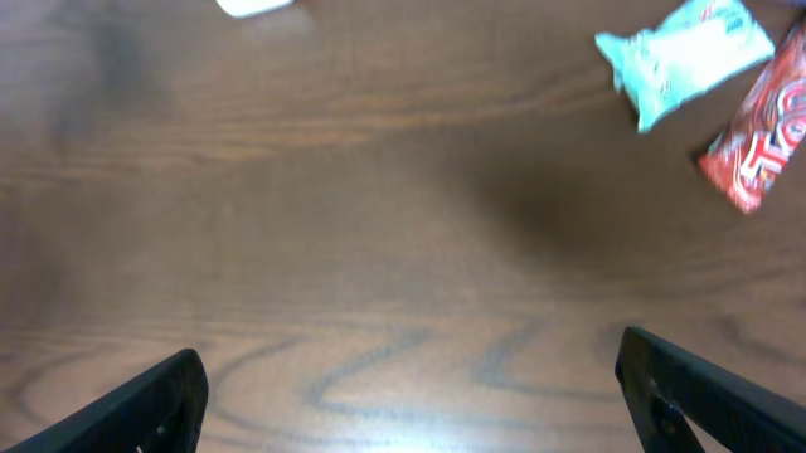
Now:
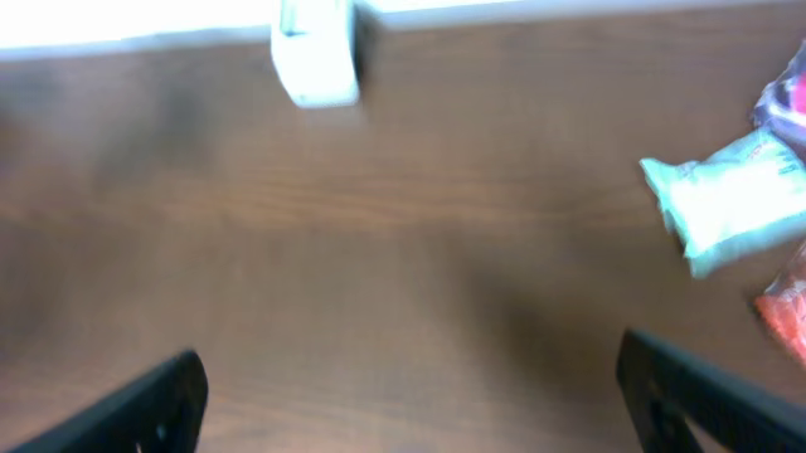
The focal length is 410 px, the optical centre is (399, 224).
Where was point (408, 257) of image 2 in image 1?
[385, 169]
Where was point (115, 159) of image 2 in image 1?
[64, 116]
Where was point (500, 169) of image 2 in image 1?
[461, 65]
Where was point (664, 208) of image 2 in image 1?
[619, 83]
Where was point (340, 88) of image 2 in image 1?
out of view
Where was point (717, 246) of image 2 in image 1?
[666, 111]
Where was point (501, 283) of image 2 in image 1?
[475, 179]
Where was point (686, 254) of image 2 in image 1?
[640, 124]
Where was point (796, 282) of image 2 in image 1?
[735, 136]
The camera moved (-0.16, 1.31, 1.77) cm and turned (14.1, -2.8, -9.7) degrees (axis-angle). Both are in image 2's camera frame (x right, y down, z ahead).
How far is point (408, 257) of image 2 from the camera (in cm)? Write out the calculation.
In image 1: (385, 169)
Lens distortion: small
Without the rotation = (385, 169) rotated by (-14.1, 2.8, 9.7) degrees = (406, 270)
Disparity in y = 270 - 257 = 13 px
Pixels from centre = 270 - 224 = 46 px
Depth = (focal length × move down - pixels from centre × move ahead) / disparity = (410 × 1.31 - 46 × 1.77) / 13 = (537.1 - 81.42) / 13 = 455.68 / 13 = 35.1 cm
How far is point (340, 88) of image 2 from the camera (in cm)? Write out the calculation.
In image 1: out of view, so can't triangulate
Depth by eye ≈ 48.8 cm
